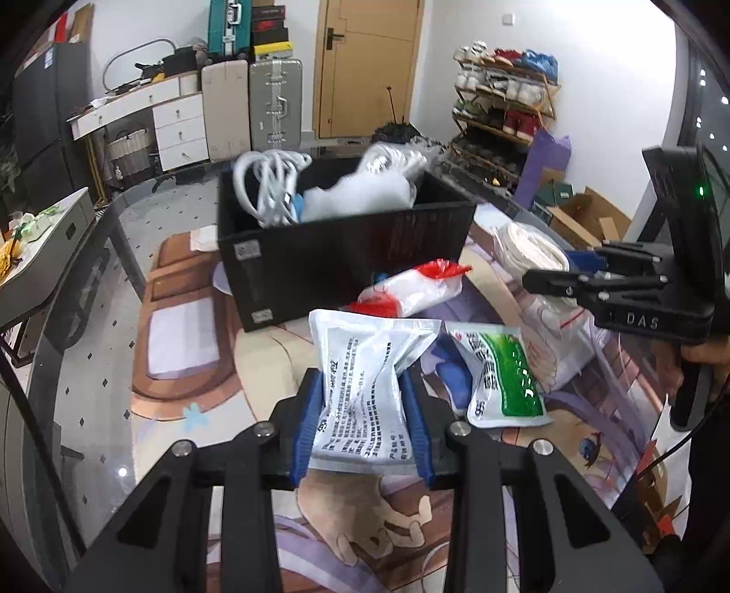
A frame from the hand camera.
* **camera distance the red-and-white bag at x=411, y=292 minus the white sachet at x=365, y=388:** 48 mm
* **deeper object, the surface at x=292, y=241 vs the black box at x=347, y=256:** the black box at x=347, y=256
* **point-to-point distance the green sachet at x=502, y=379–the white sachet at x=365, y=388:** 95 mm
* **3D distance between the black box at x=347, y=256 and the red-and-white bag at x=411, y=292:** 45 mm
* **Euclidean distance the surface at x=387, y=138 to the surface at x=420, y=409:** 2280 mm
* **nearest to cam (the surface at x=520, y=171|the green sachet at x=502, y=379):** the green sachet at x=502, y=379
